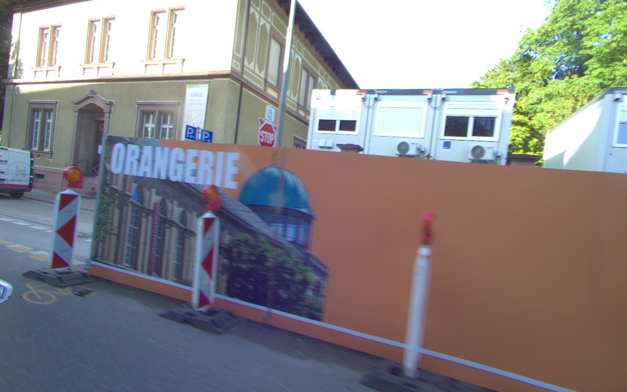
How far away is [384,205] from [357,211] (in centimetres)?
29

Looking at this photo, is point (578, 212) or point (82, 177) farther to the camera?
point (82, 177)

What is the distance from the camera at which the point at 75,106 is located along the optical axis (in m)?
16.7

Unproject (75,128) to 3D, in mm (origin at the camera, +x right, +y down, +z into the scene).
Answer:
(-12360, -3806, 16675)

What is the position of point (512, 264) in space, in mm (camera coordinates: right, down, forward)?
(1780, 516, 2896)

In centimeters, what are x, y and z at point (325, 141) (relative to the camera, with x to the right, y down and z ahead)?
(44, -250, 1318)

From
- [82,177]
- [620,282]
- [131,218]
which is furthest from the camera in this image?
[82,177]

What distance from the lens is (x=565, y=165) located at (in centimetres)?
1263

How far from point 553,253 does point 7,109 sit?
2671cm

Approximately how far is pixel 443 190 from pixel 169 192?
332 centimetres

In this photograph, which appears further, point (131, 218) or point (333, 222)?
point (131, 218)

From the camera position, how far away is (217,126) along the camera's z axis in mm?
13130

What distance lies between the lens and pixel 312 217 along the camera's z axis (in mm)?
3480

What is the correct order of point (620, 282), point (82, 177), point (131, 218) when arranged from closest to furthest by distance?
1. point (620, 282)
2. point (131, 218)
3. point (82, 177)

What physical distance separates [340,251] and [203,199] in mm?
1669

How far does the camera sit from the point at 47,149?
18.1 m

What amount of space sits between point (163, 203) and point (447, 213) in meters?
3.46

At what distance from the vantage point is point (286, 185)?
3551mm

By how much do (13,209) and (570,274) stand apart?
1428cm

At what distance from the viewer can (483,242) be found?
298cm

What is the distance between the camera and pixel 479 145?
1080 centimetres

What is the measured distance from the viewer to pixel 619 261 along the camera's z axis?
102 inches

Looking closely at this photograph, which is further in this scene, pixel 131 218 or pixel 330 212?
pixel 131 218
